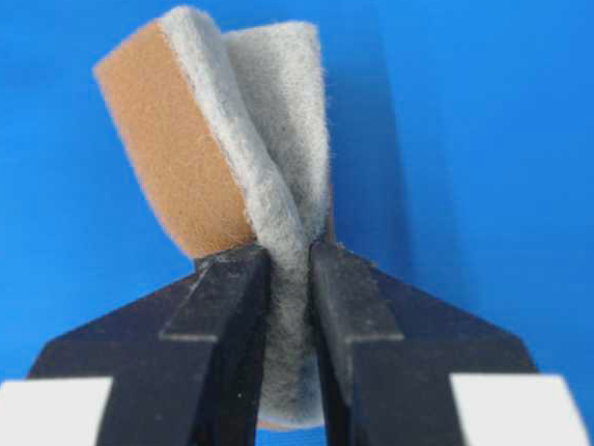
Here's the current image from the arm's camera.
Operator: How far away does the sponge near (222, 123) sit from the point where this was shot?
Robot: About 155 mm
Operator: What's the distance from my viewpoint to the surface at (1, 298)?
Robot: About 192 mm
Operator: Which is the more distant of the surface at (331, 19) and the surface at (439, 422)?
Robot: The surface at (331, 19)
